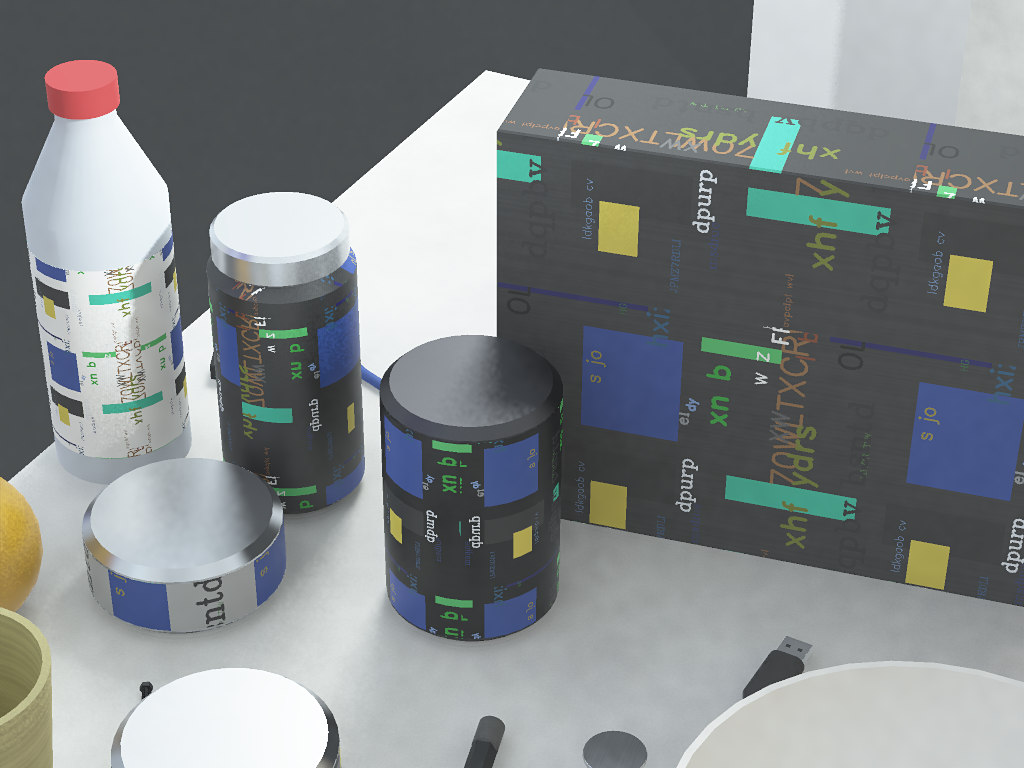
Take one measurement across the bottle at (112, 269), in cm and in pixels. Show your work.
Actual span ≈ 6.2 cm
Opposite edges: (32, 280), (174, 261)
Span in pixels = sqrt((174 - 32)^2 + (280 - 261)^2) = 143 px
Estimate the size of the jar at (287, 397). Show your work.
Actual span ≈ 14.4 cm
Opposite edges: (278, 192), (293, 513)
Span in pixels = sqrt((293 - 278)^2 + (513 - 192)^2) = 321 px
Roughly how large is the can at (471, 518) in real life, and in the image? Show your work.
Actual span ≈ 12.6 cm
Opposite edges: (471, 335), (471, 640)
Span in pixels = 640 - 335 = 305 px
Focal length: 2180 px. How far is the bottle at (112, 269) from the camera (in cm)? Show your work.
Distance from the camera = focal length * actual span / span in pixels = 2180 * 6.2 / 143 = 94.5 cm
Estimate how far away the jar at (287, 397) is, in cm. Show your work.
Distance from the camera = focal length * actual span / span in pixels = 2180 * 14.4 / 321 = 97.8 cm
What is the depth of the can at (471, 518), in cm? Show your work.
Distance from the camera = focal length * actual span / span in pixels = 2180 * 12.6 / 305 = 90.1 cm
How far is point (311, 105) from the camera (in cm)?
275.4
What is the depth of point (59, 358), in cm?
96.6
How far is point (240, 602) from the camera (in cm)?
91.1
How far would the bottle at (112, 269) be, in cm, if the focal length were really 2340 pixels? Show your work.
Distance from the camera = focal length * actual span / span in pixels = 2340 * 6.2 / 143 = 101.5 cm
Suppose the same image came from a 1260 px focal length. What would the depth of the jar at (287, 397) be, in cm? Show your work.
Distance from the camera = focal length * actual span / span in pixels = 1260 * 14.4 / 321 = 56.5 cm
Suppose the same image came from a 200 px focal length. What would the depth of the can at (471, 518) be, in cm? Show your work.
Distance from the camera = focal length * actual span / span in pixels = 200 * 12.6 / 305 = 8.3 cm
